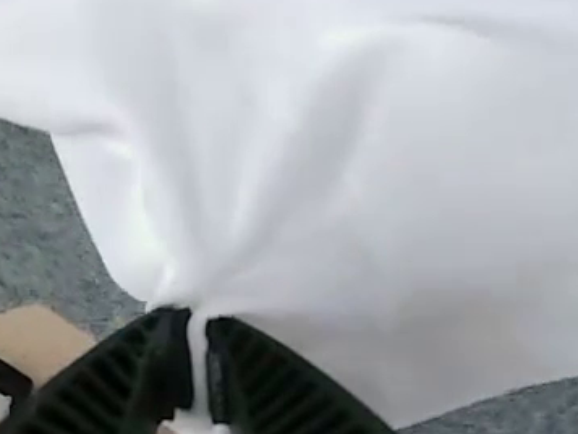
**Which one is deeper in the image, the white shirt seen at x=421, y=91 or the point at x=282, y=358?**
The white shirt seen at x=421, y=91

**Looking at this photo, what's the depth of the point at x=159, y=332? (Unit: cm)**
~11.9 cm

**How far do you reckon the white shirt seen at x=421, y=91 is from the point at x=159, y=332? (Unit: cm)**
~6.3 cm

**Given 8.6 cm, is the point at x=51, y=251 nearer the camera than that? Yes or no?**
No

